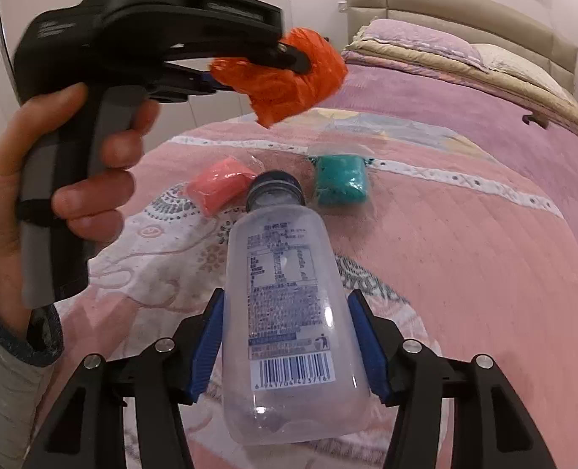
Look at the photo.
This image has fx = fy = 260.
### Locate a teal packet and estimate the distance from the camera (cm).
(341, 180), 17.9 cm

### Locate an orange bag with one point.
(286, 73)

